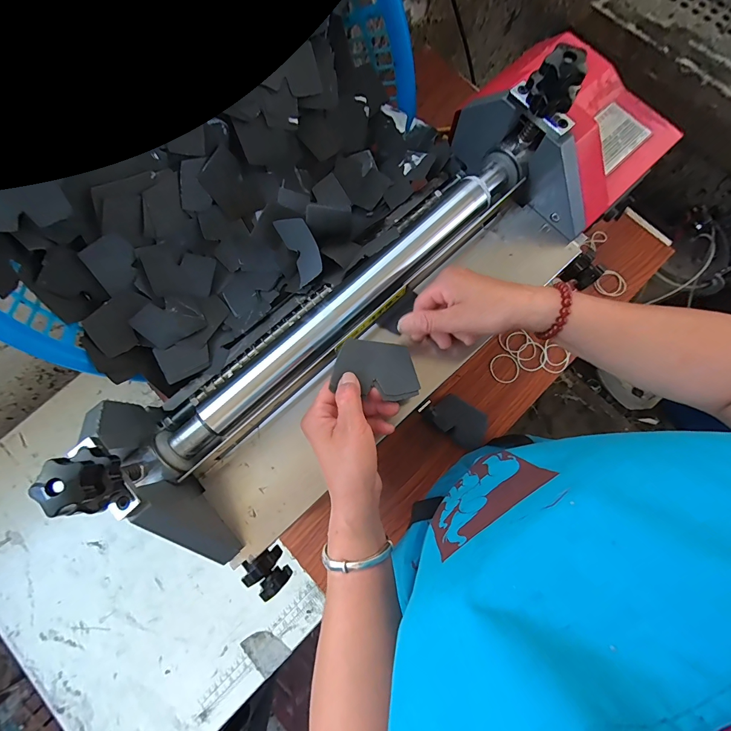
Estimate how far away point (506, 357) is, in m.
0.59
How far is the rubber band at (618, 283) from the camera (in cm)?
61.9
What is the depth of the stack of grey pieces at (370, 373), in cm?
34.7
